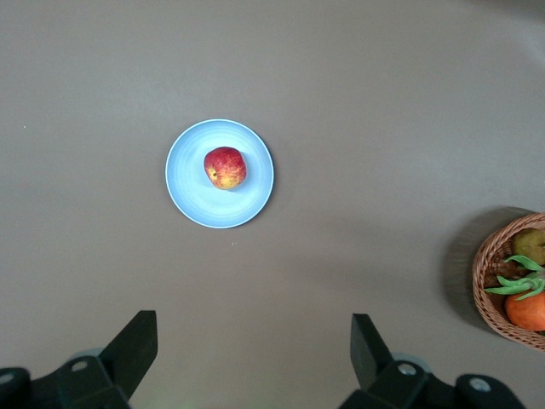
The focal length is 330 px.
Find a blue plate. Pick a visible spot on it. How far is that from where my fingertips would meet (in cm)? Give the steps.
Where the fingertips would meet: at (254, 332), depth ≈ 16.4 cm
Blue plate: at (192, 196), depth ≈ 62.4 cm
Ahead = object depth − fingertip depth = 62.4 − 16.4 = 46.0 cm
Right of the fingertips ≈ -14.7 cm
Down from the fingertips ≈ -8.4 cm
Total distance = √(ahead² + right² + down²) = √(46.0² + (-14.7)² + (-8.4)²) = 49.0 cm
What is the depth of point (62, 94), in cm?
61.6
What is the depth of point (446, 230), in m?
0.633
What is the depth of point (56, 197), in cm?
64.2
